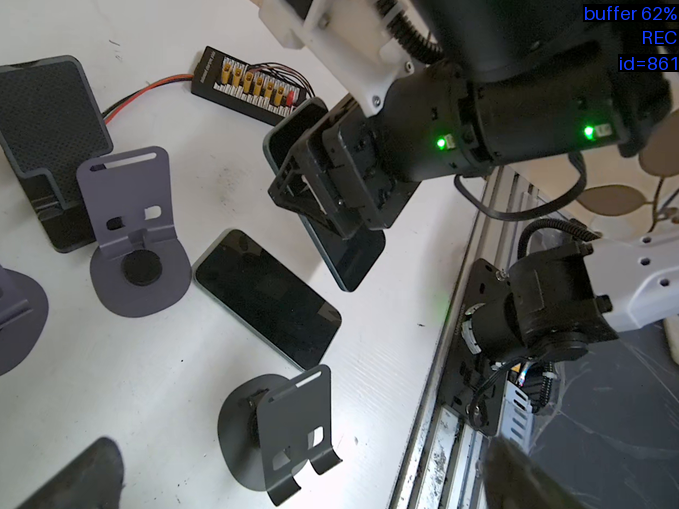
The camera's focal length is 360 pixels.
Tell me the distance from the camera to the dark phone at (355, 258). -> 324 mm
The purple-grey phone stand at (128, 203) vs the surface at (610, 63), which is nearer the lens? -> The surface at (610, 63)
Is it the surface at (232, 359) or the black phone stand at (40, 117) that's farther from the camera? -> The surface at (232, 359)
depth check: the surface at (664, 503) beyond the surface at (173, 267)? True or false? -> True
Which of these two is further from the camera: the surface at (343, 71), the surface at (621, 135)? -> The surface at (343, 71)
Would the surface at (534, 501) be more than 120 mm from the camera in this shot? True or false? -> False
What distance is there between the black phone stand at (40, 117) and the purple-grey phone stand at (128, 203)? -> 80 mm
